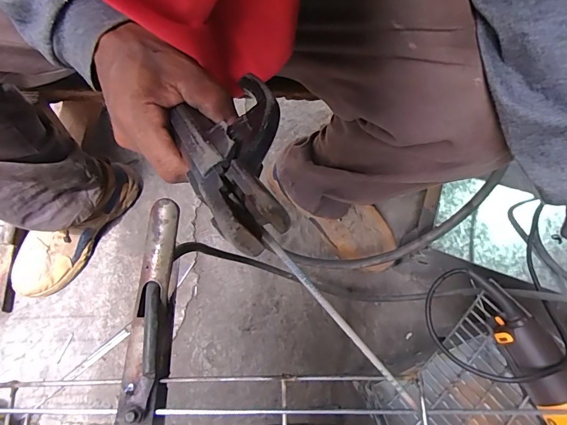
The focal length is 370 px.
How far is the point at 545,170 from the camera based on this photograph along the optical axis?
0.834 feet

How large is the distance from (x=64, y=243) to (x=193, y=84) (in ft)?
1.69

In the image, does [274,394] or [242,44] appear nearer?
[242,44]

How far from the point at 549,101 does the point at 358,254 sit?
1.418 feet

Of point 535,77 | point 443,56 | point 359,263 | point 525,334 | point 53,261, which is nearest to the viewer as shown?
point 535,77

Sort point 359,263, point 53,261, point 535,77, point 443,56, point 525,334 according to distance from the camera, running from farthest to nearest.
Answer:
point 53,261, point 359,263, point 525,334, point 443,56, point 535,77

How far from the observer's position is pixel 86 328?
63.5cm

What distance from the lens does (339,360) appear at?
627 millimetres

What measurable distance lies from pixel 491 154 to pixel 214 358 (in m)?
0.52

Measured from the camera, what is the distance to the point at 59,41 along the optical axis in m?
0.27

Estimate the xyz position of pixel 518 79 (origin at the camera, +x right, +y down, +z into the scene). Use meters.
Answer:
(0.157, -0.088, 0.256)

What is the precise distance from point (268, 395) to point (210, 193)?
53.8 centimetres

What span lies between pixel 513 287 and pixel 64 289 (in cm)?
72.7

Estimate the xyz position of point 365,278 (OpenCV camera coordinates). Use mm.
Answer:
(149, 121, 680)

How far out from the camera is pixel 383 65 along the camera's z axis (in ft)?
0.99

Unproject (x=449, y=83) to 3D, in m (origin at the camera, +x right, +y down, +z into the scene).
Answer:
(0.123, -0.096, 0.283)

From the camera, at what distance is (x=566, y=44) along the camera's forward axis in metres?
0.23

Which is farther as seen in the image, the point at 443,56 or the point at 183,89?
the point at 443,56

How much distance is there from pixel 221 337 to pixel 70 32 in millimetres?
516

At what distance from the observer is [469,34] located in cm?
27.4

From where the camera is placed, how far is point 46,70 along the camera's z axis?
32.8cm

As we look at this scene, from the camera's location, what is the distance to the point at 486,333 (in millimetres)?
480
